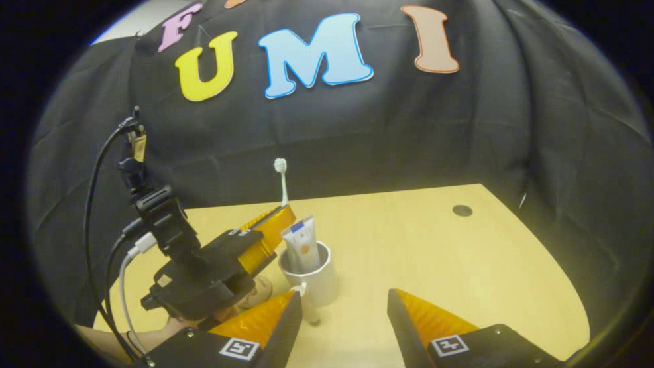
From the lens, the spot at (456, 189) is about 21.2in away.
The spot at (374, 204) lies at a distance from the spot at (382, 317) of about 13.6in.
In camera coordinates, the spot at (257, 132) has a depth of 25.8in.
